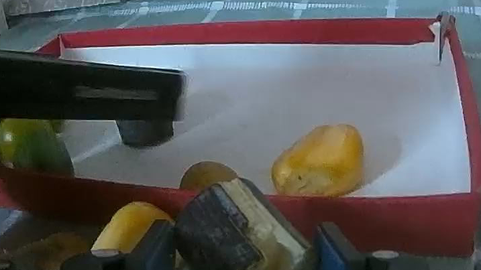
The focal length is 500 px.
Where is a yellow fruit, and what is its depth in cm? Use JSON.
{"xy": [318, 161], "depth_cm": 23.0}
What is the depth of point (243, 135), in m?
0.301
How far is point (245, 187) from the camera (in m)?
0.141
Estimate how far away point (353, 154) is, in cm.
23.2
